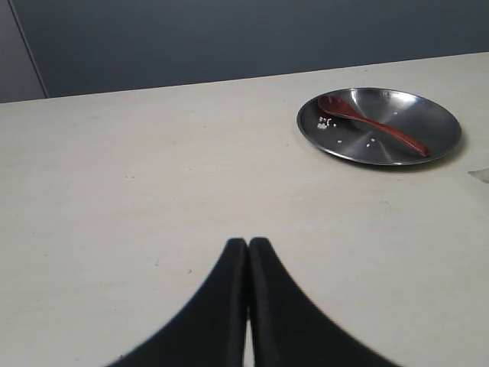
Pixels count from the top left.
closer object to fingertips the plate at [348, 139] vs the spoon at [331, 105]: plate
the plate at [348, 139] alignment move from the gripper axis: right 13.1 cm / down 6.2 cm
